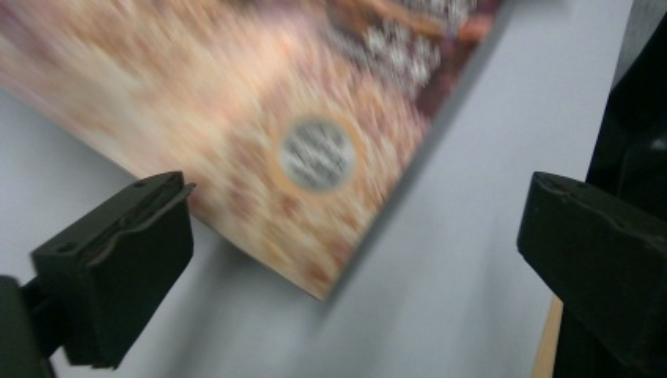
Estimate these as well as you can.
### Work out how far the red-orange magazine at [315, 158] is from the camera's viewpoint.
roughly 113 mm

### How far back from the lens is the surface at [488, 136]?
roughly 151 mm

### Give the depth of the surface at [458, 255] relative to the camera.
roughly 128 mm

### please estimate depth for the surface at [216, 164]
roughly 110 mm

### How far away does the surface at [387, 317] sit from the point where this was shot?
roughly 117 mm

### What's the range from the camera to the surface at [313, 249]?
roughly 110 mm

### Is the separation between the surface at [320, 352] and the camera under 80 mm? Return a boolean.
false

